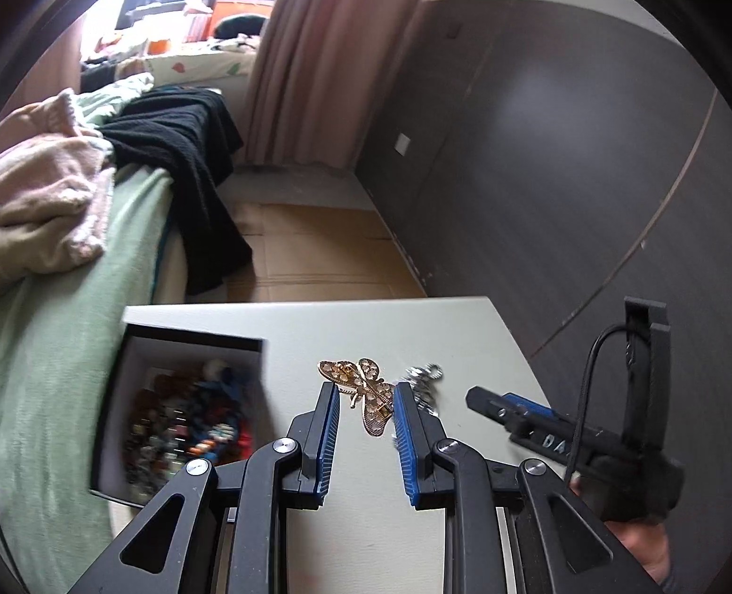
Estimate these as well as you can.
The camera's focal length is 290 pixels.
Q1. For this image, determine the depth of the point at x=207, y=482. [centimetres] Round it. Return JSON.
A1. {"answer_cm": 6}

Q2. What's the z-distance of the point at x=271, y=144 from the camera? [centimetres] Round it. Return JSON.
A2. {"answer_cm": 127}

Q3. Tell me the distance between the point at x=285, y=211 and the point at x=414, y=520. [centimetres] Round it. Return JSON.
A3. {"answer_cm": 119}

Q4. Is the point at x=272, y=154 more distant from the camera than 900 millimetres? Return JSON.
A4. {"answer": true}

